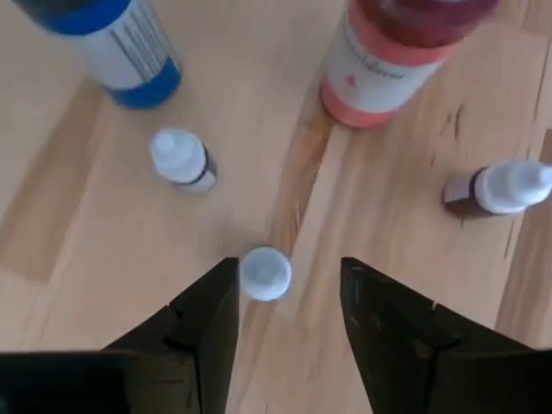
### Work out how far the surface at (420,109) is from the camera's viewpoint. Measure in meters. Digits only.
0.164

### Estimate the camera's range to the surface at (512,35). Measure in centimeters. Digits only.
16.9

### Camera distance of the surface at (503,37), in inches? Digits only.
6.6

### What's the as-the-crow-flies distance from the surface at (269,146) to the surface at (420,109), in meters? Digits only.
0.067

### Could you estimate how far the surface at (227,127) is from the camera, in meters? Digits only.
0.161

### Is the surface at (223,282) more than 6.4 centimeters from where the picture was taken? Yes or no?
Yes

